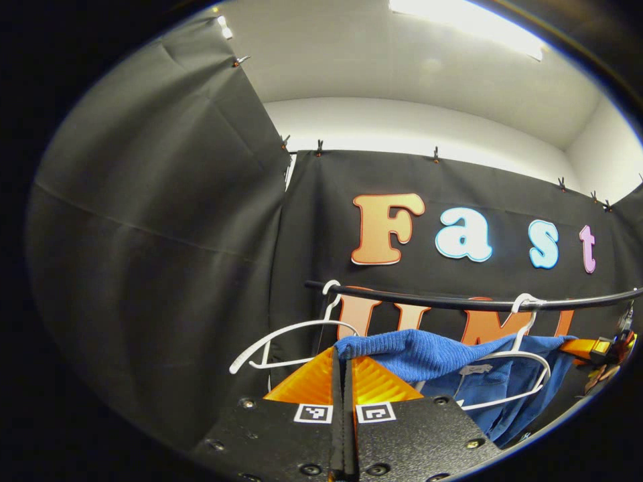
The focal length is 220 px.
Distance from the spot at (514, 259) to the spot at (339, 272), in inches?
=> ~26.9 in
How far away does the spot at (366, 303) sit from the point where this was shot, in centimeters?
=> ~69.8 cm
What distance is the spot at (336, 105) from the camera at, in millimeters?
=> ~1272 mm
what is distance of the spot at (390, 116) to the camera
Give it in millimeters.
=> ~1105 mm
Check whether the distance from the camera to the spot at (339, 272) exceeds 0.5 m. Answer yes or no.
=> yes
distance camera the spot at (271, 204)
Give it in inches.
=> ~34.9 in
